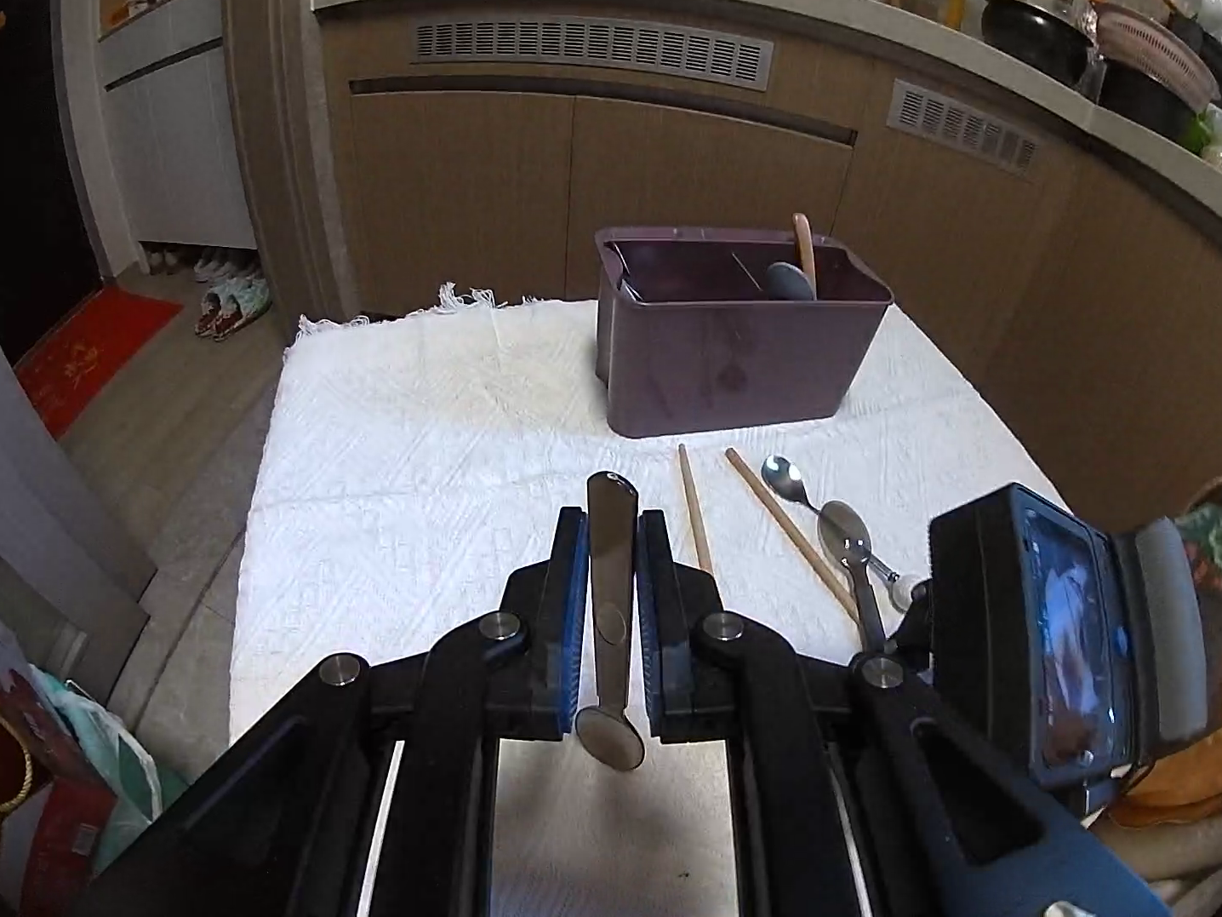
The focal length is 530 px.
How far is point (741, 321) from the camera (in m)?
0.29
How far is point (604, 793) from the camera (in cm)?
18.0
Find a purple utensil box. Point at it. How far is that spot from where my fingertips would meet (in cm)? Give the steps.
Where the fingertips would meet: at (613, 526), depth ~ 13.1 cm
Purple utensil box: at (735, 329), depth ~ 29.4 cm
Forward = object depth - fingertip depth = 29.4 - 13.1 = 16.3 cm
Right of the fingertips ~ 6.9 cm
Down from the fingertips ~ -6.9 cm
Total distance = sqrt(forward**2 + right**2 + down**2) = sqrt(16.3**2 + 6.9**2 + (-6.9)**2) = 19.0 cm
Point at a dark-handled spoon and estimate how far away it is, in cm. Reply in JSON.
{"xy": [609, 575], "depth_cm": 12.0}
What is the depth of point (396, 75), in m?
0.75
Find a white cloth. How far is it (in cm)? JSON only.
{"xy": [413, 457], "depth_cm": 31.2}
